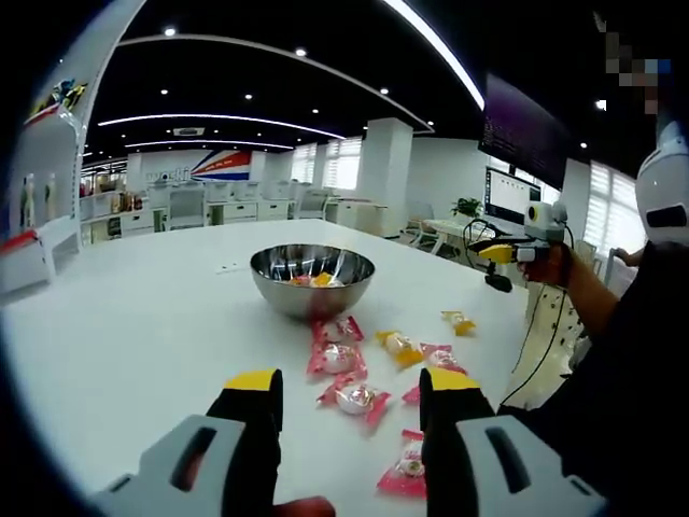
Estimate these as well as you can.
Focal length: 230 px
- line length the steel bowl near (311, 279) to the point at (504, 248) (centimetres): 32.8
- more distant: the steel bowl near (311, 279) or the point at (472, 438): steel bowl near (311, 279)
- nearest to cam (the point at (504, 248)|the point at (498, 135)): point at (504, 248)
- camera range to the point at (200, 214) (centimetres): 188.1
